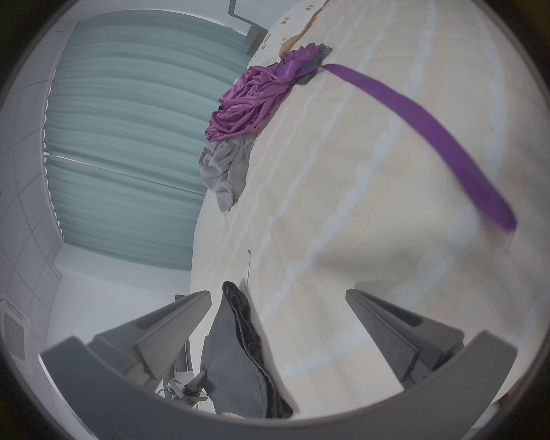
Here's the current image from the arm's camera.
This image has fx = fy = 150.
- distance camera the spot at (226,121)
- around 31.8 centimeters
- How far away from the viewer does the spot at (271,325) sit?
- around 15.8 centimeters
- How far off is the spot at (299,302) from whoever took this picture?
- around 13.2 centimeters
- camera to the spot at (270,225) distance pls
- around 20.4 centimeters
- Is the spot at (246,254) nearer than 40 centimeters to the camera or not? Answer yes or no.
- yes
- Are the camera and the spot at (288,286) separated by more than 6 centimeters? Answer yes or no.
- yes
